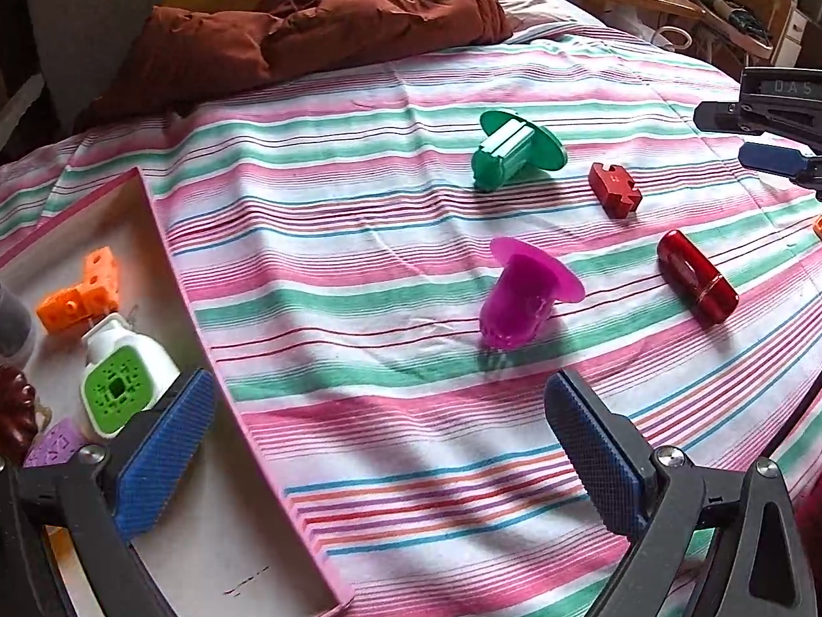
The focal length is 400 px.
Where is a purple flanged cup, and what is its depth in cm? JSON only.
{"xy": [535, 280], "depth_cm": 17.9}
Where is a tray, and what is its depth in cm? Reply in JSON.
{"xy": [230, 554], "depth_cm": 12.8}
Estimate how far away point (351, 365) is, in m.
0.18
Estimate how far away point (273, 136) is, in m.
0.32
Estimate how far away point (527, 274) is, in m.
0.18
